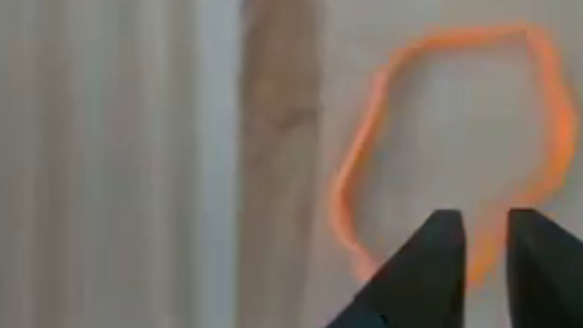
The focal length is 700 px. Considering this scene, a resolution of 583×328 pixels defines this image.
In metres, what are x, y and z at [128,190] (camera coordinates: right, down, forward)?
(-0.027, 0.004, 0.128)

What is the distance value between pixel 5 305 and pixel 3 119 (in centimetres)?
3.0

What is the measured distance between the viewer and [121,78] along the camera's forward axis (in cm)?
12.7

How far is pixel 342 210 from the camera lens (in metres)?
0.139

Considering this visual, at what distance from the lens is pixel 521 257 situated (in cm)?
8.8

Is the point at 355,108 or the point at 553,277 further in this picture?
the point at 355,108

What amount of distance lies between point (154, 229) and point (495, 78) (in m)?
0.076

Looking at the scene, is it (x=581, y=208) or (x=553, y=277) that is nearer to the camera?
(x=553, y=277)

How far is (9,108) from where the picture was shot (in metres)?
0.123

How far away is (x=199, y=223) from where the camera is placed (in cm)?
13.2

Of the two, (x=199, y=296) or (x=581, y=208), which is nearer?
(x=199, y=296)

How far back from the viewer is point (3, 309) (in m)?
0.124

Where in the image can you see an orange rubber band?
(452, 149)

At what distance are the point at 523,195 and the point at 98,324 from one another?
89mm

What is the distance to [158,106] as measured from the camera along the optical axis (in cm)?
12.9

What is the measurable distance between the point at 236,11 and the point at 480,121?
2.22 inches

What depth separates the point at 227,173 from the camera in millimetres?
133

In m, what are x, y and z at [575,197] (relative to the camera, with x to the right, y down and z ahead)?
(0.066, 0.008, 0.156)
